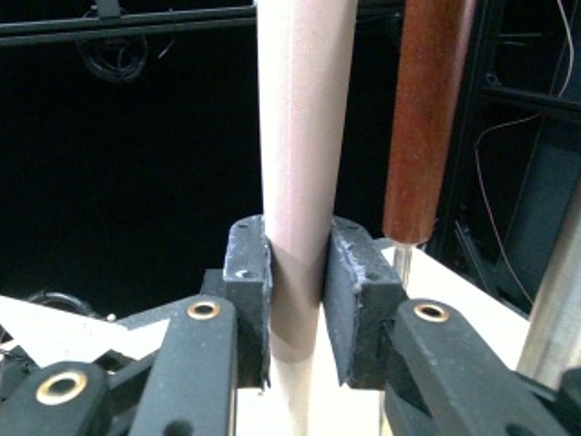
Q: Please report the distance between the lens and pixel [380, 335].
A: about 7.6 cm
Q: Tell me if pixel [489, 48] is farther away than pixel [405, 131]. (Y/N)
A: Y
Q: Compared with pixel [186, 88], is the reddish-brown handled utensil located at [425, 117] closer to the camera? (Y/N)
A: Y
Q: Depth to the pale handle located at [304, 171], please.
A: about 7.9 cm
